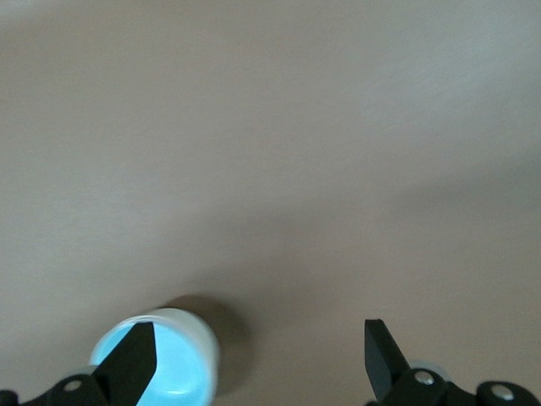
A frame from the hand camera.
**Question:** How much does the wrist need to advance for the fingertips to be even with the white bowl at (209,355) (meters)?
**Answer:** 0.156 meters

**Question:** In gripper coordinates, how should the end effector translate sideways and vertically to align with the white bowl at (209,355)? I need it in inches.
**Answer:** left 2.3 inches and down 4.2 inches

